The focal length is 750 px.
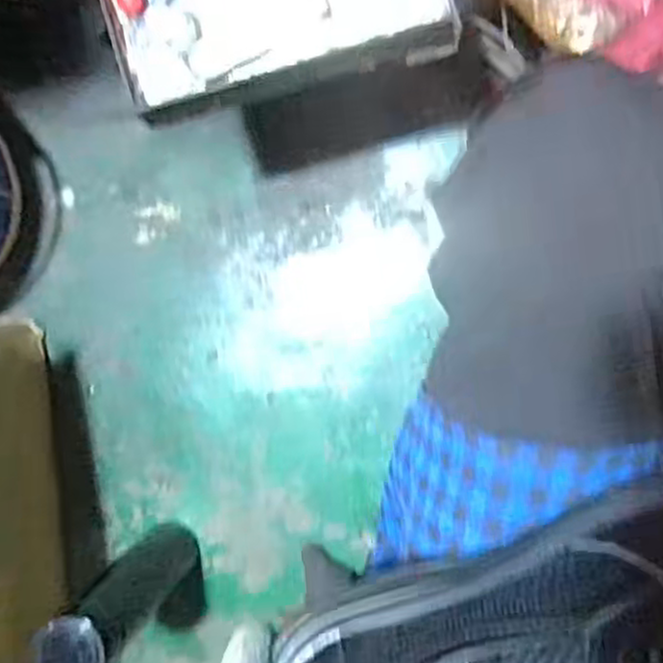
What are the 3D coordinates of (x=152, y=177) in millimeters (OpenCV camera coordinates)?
(-182, -158, 805)

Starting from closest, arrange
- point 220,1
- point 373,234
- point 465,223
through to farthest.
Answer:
point 465,223, point 220,1, point 373,234

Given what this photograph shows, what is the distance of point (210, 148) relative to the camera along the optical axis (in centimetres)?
78.7

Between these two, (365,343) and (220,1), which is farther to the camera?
(365,343)

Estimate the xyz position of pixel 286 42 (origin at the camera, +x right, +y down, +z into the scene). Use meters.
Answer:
(-0.028, -0.193, 0.517)

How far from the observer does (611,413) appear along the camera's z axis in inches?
12.27

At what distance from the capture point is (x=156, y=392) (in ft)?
2.668

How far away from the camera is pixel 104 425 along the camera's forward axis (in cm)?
82.2

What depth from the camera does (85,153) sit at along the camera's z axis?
81.2 centimetres

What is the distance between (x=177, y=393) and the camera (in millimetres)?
810

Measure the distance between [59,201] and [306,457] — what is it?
37.4cm

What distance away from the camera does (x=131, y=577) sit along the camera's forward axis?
72.5 cm

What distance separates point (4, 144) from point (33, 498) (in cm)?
36.1

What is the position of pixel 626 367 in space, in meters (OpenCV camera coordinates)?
(0.128, 0.016, 0.310)

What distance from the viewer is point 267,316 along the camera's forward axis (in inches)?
31.42

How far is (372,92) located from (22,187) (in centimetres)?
38.4

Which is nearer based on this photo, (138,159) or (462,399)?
(462,399)

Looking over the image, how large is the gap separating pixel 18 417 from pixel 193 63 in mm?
400

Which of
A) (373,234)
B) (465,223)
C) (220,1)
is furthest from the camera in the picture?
(373,234)

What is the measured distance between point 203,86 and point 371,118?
27.1 centimetres

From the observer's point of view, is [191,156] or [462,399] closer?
[462,399]

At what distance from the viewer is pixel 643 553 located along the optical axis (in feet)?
0.986

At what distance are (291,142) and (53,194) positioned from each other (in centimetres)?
25.9
